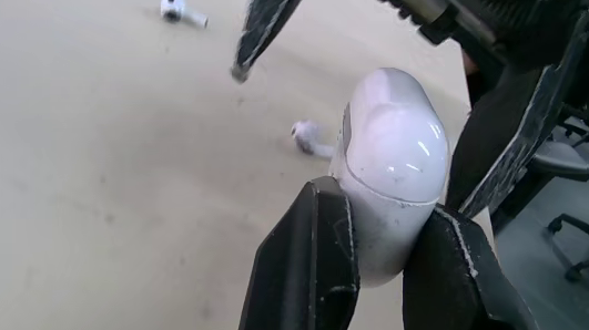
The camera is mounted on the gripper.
**Can I get the width of the case at (393, 163)?**
0.8 inches

